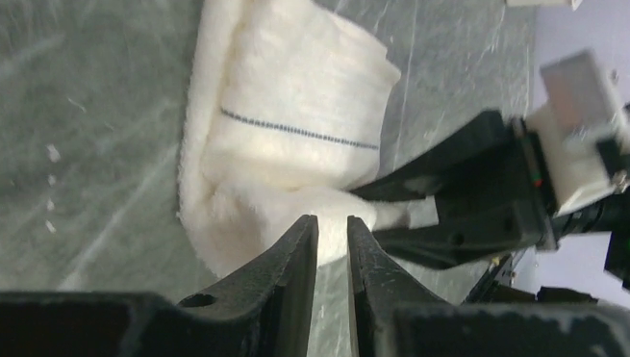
Query: Please compute the straight-line distance between the surface at x=473, y=209 and the surface at x=332, y=330. Tell me briefly.
Result: 15.6 cm or so.
Query: Depth of the surface at x=473, y=209 minus depth of the surface at x=212, y=125? Tell me briefly.
Result: 4.2 cm farther.
Query: Work out how far the surface at x=332, y=330 is from the camera's viewpoint. Tell me briefly.
Result: Around 33.5 cm.
Query: distance camera the surface at x=461, y=243
Tell me briefly.
Result: It's about 23.7 cm away.
Query: Work out how far the surface at x=277, y=255 is from the camera's viewpoint. Tell me briefly.
Result: About 10.4 cm.
